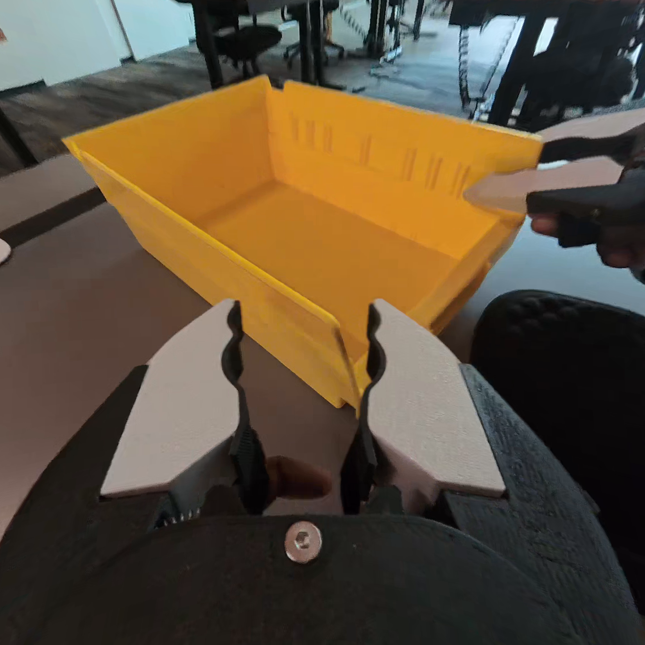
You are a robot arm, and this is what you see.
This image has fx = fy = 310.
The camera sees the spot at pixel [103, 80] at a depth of 3347 millimetres.
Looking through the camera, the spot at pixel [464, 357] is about 230 millimetres away.
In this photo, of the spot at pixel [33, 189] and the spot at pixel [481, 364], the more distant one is the spot at pixel [33, 189].
